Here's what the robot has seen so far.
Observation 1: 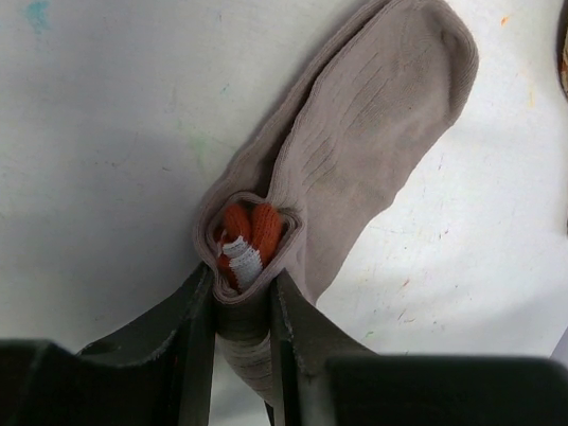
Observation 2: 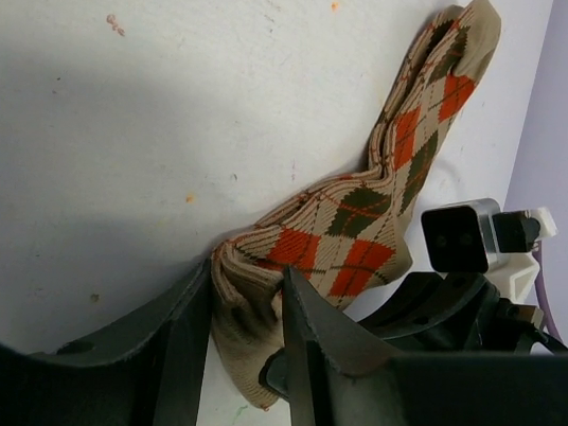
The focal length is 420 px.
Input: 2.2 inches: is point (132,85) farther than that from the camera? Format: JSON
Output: {"estimate": true}
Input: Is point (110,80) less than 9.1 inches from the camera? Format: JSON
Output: {"estimate": true}
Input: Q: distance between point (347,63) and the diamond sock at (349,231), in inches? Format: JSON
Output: {"estimate_in": 3.2}
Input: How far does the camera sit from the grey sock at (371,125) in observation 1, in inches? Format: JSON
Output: {"estimate_in": 6.7}
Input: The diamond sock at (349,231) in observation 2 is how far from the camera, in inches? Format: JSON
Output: {"estimate_in": 8.3}
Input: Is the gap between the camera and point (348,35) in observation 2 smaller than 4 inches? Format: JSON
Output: {"estimate": false}
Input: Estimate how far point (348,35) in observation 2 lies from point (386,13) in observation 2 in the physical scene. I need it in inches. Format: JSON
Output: {"estimate_in": 1.5}
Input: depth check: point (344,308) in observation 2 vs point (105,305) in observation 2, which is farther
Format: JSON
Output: {"estimate": "point (344,308) in observation 2"}
